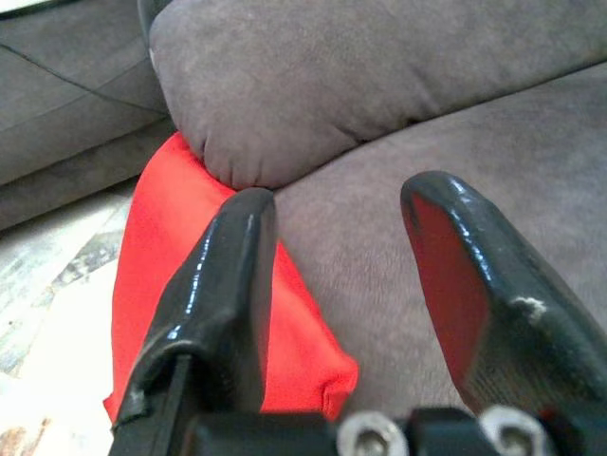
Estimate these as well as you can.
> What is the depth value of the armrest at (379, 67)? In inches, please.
I'd say 14.8 inches.
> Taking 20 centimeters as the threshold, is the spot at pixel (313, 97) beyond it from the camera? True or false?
True.
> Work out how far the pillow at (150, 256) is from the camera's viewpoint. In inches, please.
I'd say 14.6 inches.
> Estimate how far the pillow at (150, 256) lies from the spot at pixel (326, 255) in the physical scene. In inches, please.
Around 6.9 inches, point to point.
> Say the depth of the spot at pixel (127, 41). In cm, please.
That's 81.4 centimeters.
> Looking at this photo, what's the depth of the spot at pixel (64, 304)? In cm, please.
Maybe 88.5 centimeters.
